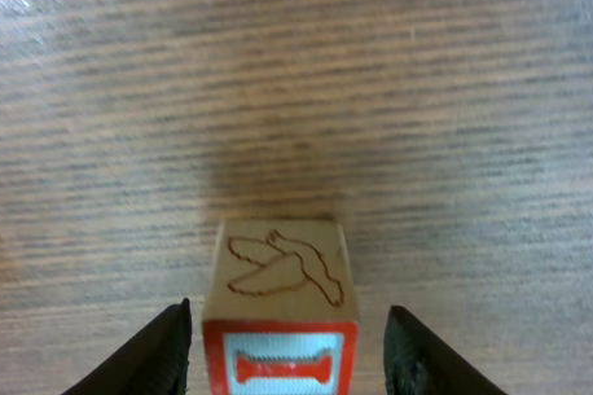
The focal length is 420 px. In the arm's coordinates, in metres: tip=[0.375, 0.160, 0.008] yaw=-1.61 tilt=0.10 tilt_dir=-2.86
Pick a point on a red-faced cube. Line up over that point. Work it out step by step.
Red-faced cube: pixel (281, 308)
Spot straight below the gripper: (286, 325)
Error right in the image: about -0.001 m
Error up in the image: about 0.016 m
Image right, in the arm's axes = (cos(yaw), sin(yaw)) = (cos(-1.61), sin(-1.61)) = (-0.039, -0.999)
Image up, in the arm's axes = (-sin(yaw), cos(yaw)) = (0.999, -0.039)
Move = error right * image right + error up * image up = -0.001 * (-0.039, -0.999) + 0.016 * (0.999, -0.039) = (0.016, 0.000) m
Goal = tip + move = (0.375, 0.160) + (0.016, 0.000) = (0.391, 0.160) m
Length of the move = sqrt(0.016^2 + 0.000^2) = 0.016 m
Lined up before the move (within 0.02 m)? 0.016 < 0.02, so yes
